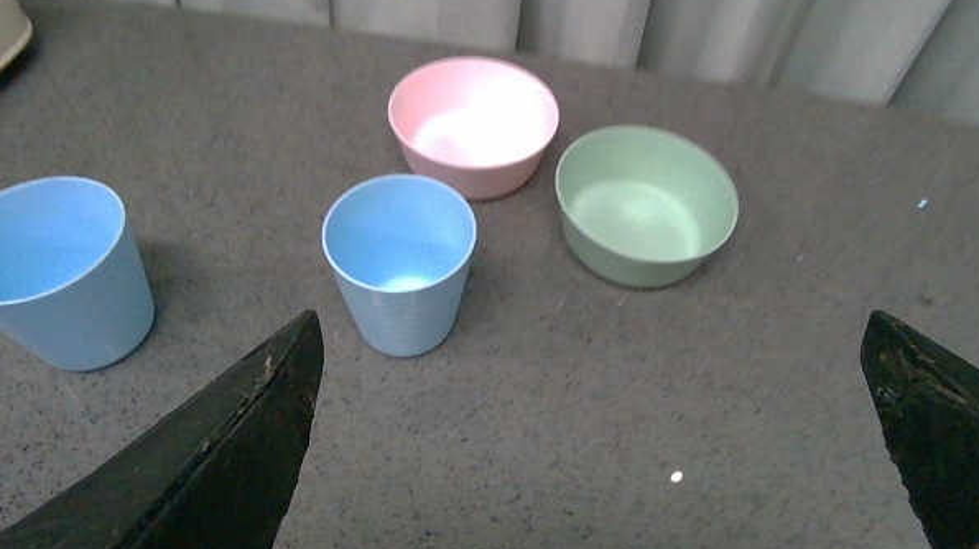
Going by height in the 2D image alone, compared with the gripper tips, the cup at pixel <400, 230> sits higher.
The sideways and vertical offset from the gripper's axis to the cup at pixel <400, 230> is 8.1 cm left and 14.3 cm down.
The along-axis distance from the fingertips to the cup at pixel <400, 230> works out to 23.5 cm.
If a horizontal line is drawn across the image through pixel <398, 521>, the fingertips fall above it.
